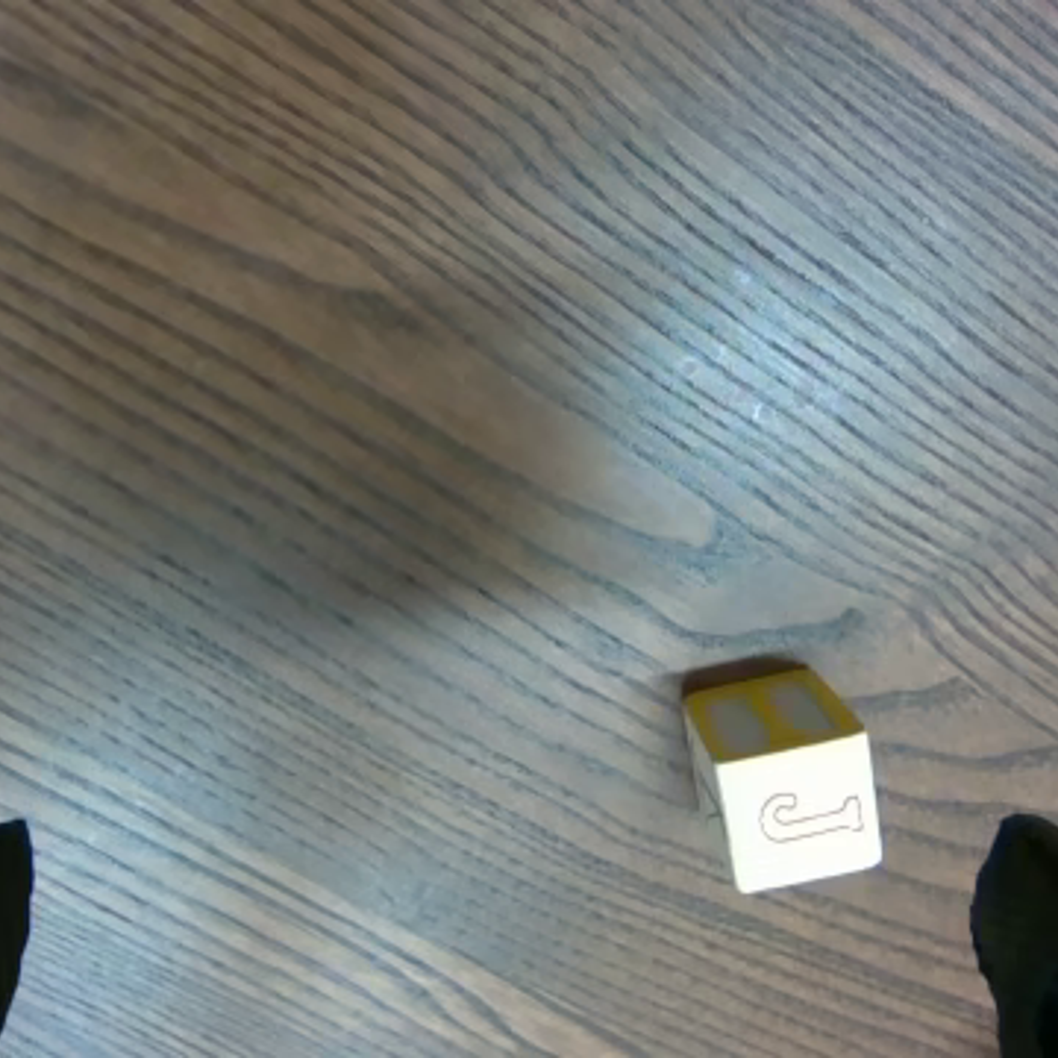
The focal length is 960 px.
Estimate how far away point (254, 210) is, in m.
0.179
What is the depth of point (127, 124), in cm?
17.5
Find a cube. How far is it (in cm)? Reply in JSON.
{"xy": [774, 733], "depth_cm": 18.7}
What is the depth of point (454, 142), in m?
0.177
